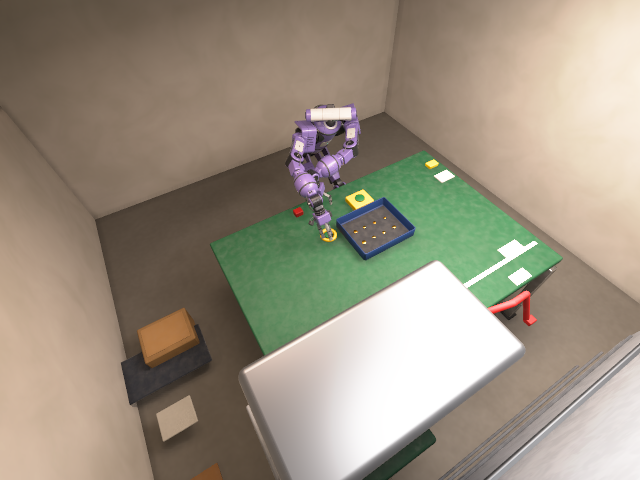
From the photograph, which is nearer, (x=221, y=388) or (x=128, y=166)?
(x=221, y=388)

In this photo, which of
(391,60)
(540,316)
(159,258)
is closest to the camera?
(540,316)

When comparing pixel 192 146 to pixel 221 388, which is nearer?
pixel 221 388

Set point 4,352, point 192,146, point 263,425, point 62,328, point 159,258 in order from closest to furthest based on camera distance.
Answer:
point 263,425, point 4,352, point 62,328, point 159,258, point 192,146

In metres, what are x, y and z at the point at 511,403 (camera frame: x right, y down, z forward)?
(1.271, 1.085, 2.227)

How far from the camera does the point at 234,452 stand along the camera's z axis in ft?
6.88

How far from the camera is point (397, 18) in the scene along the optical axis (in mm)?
3568

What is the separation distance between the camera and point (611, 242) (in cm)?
263.4

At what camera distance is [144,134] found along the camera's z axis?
3.04 metres

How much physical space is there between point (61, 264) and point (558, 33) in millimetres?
3714

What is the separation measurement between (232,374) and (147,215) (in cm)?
191.1

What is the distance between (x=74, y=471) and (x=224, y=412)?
3.123 ft

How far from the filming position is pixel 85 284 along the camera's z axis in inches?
93.94

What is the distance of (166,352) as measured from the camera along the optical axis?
7.482ft

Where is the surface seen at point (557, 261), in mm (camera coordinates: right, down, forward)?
(1455, 132, 2057)

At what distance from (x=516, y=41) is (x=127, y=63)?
3041 mm

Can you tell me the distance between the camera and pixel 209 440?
84.29 inches

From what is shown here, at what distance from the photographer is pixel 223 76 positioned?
305.8 cm

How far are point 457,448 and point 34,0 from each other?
3880mm

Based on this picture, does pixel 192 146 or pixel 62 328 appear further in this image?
pixel 192 146

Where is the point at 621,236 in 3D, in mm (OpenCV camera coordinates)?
(2294, -27, 2553)

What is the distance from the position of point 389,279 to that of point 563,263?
6.241 feet

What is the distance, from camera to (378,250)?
6.836ft
